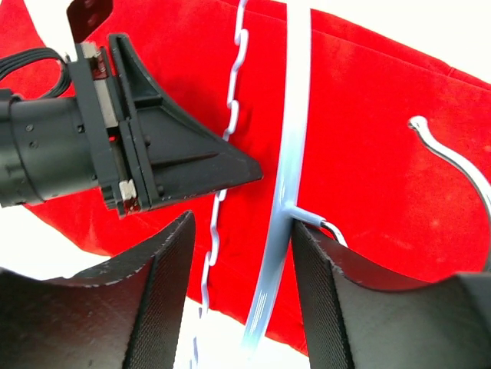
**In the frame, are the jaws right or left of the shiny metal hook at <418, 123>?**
left

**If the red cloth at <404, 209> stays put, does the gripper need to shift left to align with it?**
no

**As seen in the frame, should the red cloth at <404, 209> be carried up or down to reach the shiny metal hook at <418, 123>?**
up

